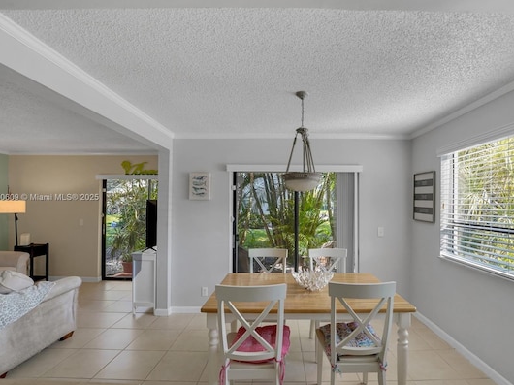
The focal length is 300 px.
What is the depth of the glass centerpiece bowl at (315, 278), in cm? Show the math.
Opposite edges: (292, 276), (334, 273)
Real span ≈ 35.0 cm
Span in the image = √((334 − 292)² + (276 − 273)²) = 42 px
Depth = focal length × real span / span in the image = 300 × 35.0 / 42 = 250.0 cm
